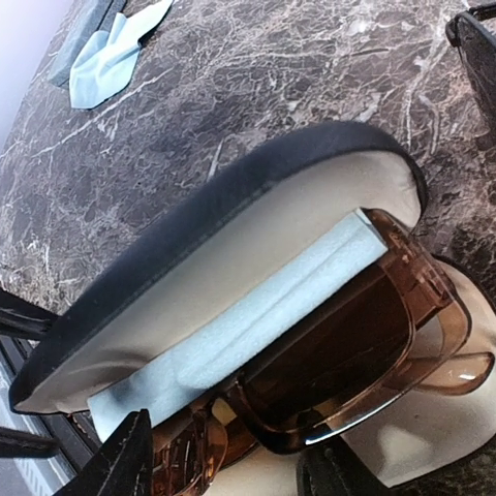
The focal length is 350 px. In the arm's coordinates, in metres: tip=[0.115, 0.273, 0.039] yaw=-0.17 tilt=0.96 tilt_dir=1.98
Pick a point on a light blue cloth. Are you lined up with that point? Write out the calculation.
Light blue cloth: at (204, 359)
Going straight down, the gripper lands at: (224, 428)
Offset right in the image ≈ 0.006 m (as if seen from straight overhead; perspective puts the point's pixel left of the landing spot)
Offset up in the image ≈ 0.020 m
Image right, in the arm's axes = (cos(yaw), sin(yaw)) = (cos(-0.17), sin(-0.17)) = (0.986, -0.169)
Image up, in the arm's axes = (-sin(yaw), cos(yaw)) = (0.169, 0.986)
Move = offset right × image right + offset up × image up = 0.006 × (0.986, -0.169) + 0.020 × (0.169, 0.986) = (0.009, 0.019) m
Goal = tip + move = (0.115, 0.273) + (0.009, 0.019) = (0.124, 0.292) m
Distance to move = √(0.009² + 0.019²) = 0.021 m
Lined up (within 0.02 m)? 0.021 ≥ 0.02, so no
